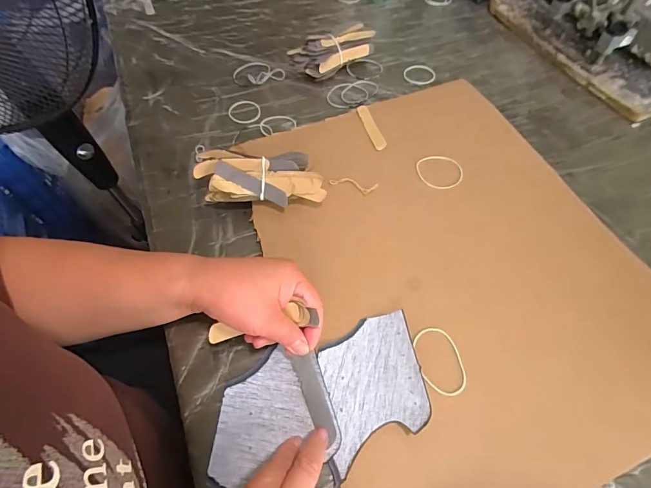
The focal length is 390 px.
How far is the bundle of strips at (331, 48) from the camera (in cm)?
60.0
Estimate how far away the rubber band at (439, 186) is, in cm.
49.2
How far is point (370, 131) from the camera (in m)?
0.530
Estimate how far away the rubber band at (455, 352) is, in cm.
36.1
